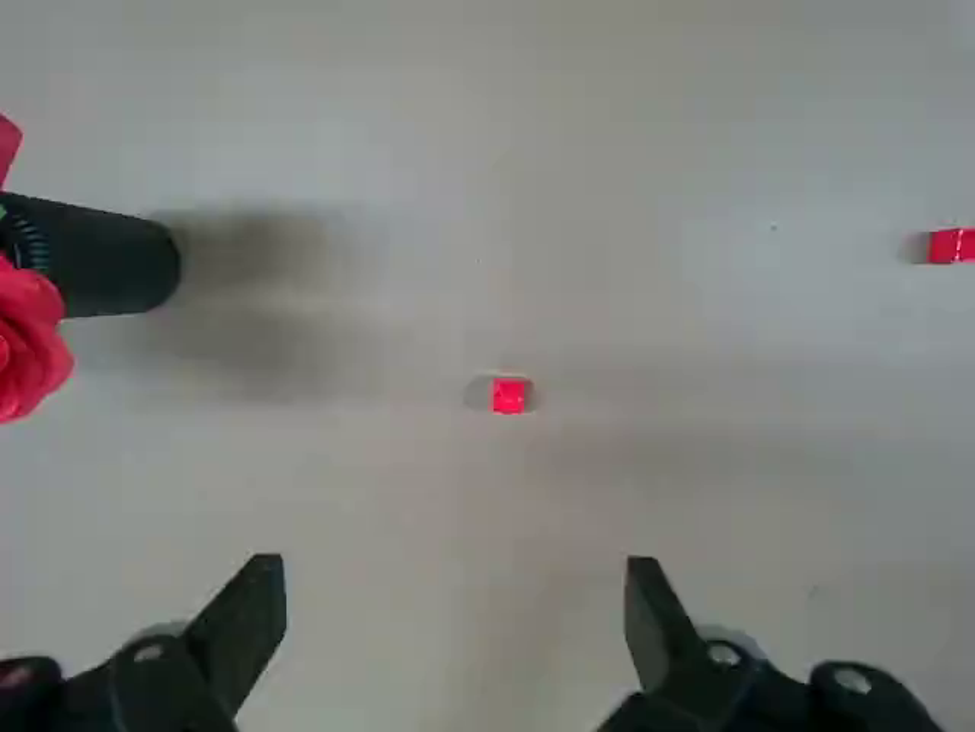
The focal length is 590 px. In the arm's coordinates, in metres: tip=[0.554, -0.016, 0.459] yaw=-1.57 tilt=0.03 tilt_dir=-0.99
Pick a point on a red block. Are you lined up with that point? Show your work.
Red block: pixel (509, 397)
Where the gripper would land: (480, 373)
Error right in the picture ≈ 0.029 m
Error up in the picture ≈ -0.021 m
Picture right, in the arm's axes = (cos(yaw), sin(yaw)) = (cos(-1.57), sin(-1.57)) = (0.001, -1.000)
Picture up, in the arm's axes = (-sin(yaw), cos(yaw)) = (1.000, 0.001)
Move = error right × picture right + error up × picture up = 0.029 × (0.001, -1.000) + (-0.021) × (1.000, 0.001) = (-0.021, -0.029) m
Goal = tip + move = (0.554, -0.016) + (-0.021, -0.029) = (0.533, -0.045) m
Distance to move = √((-0.021)² + (-0.029)²) = 0.036 m
Lined up (within 0.02 m)? 0.036 ≥ 0.02, so no
